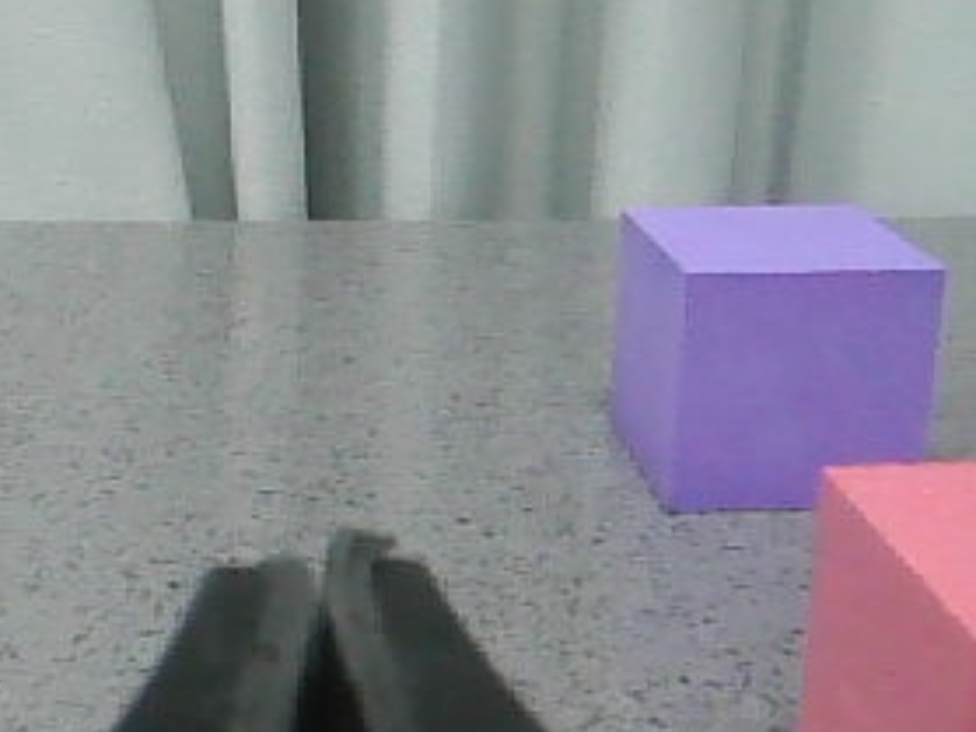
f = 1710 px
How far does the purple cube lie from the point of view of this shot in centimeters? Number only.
39.4
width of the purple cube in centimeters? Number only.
8.2
